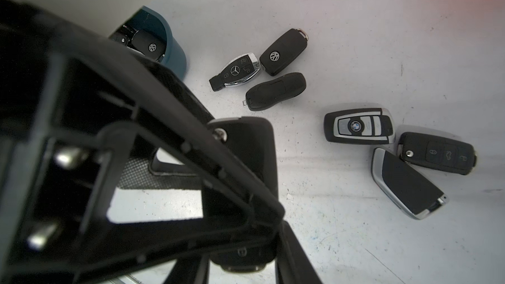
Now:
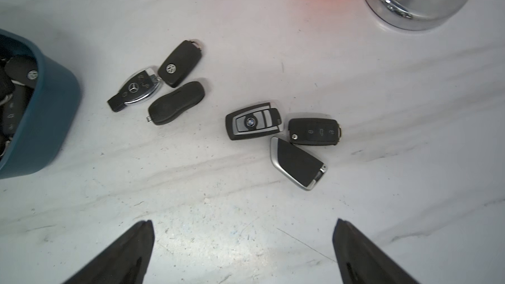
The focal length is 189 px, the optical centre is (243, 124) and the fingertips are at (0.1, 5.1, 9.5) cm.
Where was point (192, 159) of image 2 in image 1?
[279, 151]
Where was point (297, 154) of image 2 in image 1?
[409, 175]
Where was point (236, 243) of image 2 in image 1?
[315, 249]
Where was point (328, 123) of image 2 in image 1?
[461, 146]
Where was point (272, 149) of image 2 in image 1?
[376, 161]
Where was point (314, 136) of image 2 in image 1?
[438, 158]
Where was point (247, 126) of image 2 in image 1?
[351, 129]
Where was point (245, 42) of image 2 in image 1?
[358, 36]
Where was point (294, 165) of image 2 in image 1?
[403, 186]
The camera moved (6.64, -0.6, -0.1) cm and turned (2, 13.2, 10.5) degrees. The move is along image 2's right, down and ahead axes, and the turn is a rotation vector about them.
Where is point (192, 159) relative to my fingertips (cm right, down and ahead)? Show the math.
In image 1: (279, 151)
Lens distortion: small
Corrected for the turn = (279, 151) rotated by (-2, -13.2, -10.5) degrees = (240, 154)
Disparity in x = 240 − 192 = 48 px
Pixels from centre = 240 − 243 = -3 px
Depth = (focal length × move right − pixels from centre × move ahead) / disparity = (189 × 6.64 − (-3) × (-0.1)) / 48 = (1254.96 − 0.3) / 48 = 1254.66 / 48 = 26.1 cm
Right of the camera ≈ -7.1 cm
Down from the camera ≈ 4.5 cm
From the fingertips = (right, down, depth) − fingertips = (-7.1, 4.5, 26.1) − (0.1, 5.1, 9.5) = (-7.2, -0.6, 16.6) cm
Between the fingers? no
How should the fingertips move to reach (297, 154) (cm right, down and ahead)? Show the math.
In image 1: (409, 175)
Lens distortion: small
Corrected for the turn = (409, 175) rotated by (-2, -13.2, -10.5) degrees = (351, 151)
Disparity in x = 351 − 297 = 54 px
Pixels from centre = 351 − 243 = 108 px
Depth = (focal length × move right − pixels from centre × move ahead) / disparity = (189 × 6.64 − 108 × (-0.1)) / 54 = (1254.96 − (-10.8)) / 54 = 1265.76 / 54 = 23.4 cm
Right of the camera ≈ 6.7 cm
Down from the camera ≈ 3.5 cm
From the fingertips = (right, down, depth) − fingertips = (6.7, 3.5, 23.4) − (0.1, 5.1, 9.5) = (6.6, -1.6, 13.9) cm
Between the fingers? no
